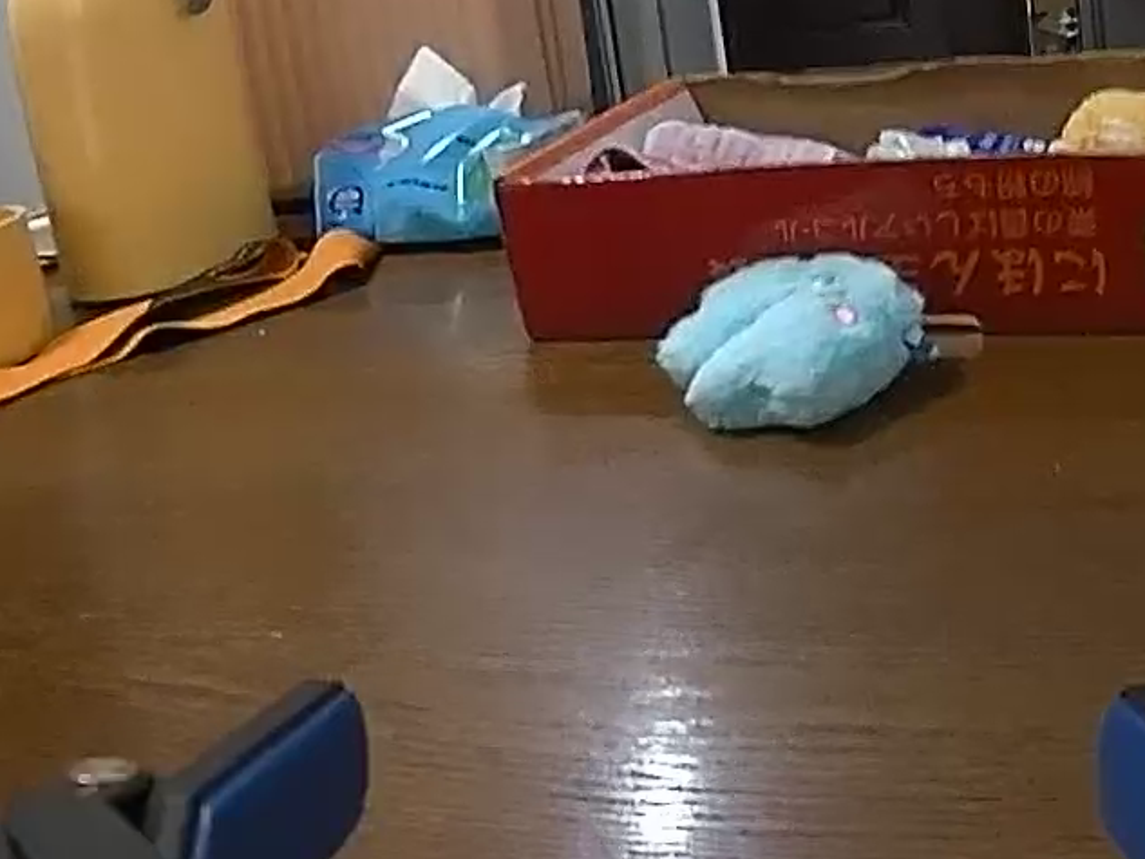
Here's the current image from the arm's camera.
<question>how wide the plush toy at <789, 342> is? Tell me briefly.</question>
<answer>Around 9.1 cm, I'd say.</answer>
